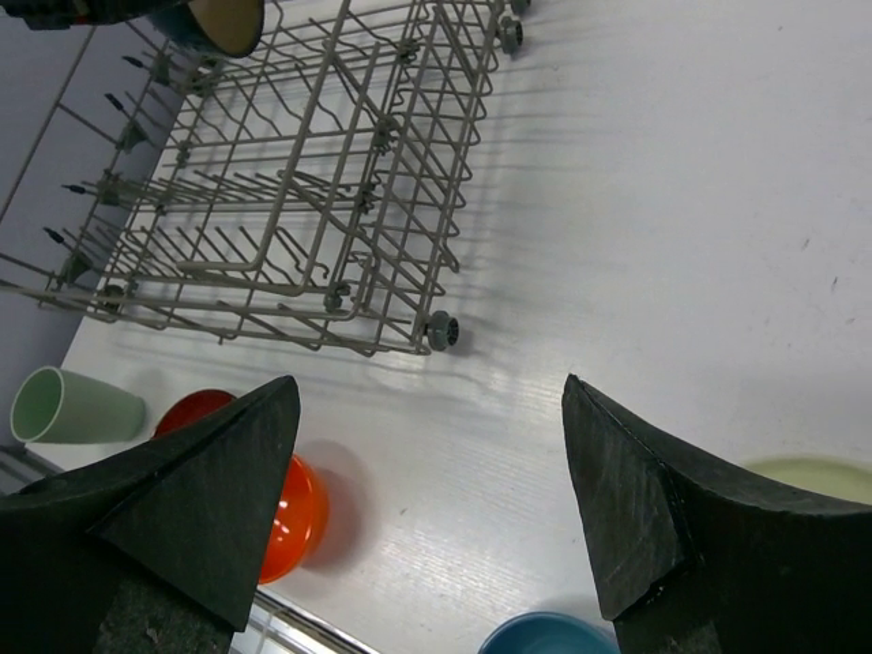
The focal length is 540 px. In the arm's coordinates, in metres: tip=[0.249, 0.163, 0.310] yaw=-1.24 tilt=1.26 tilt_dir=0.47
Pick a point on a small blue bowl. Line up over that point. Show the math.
Small blue bowl: at (532, 632)
Where the gripper would land: (602, 475)
Offset right in the picture ≈ -0.054 m
Offset up in the picture ≈ -0.107 m
Picture right, in the arm's axes = (cos(yaw), sin(yaw)) = (cos(-1.24), sin(-1.24)) = (0.325, -0.946)
Picture up, in the arm's axes = (-sin(yaw), cos(yaw)) = (0.946, 0.325)
Move = offset right × picture right + offset up × picture up = -0.054 × (0.325, -0.946) + (-0.107) × (0.946, 0.325) = (-0.119, 0.016) m
Goal = tip + move = (0.249, 0.163) + (-0.119, 0.016) = (0.130, 0.179) m
Distance to move = √((-0.119)² + 0.016²) = 0.120 m
Already lined up (within 0.02 m)? 0.120 ≥ 0.02, so no
